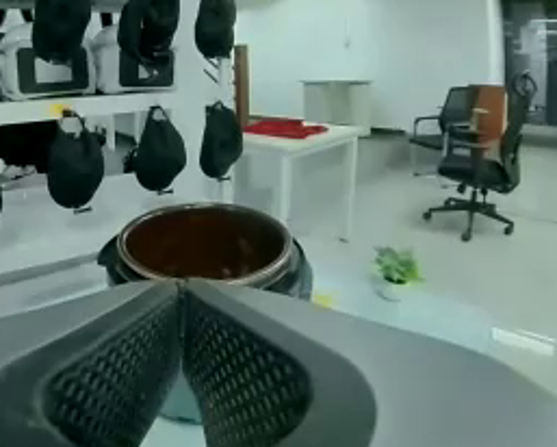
[INFO] the spot at x=128, y=281/the spot at x=354, y=307 closer to camera: the spot at x=128, y=281
[INFO] estimated 3D distance, the spot at x=432, y=196 to the spot at x=417, y=37: 2149 mm
[INFO] the spot at x=432, y=196 depth estimate: 3163 mm
[INFO] measured distance the spot at x=258, y=274 to the spot at x=423, y=259: 2071 mm
[INFO] sensor-to-spot at x=423, y=259 distance: 2188 mm
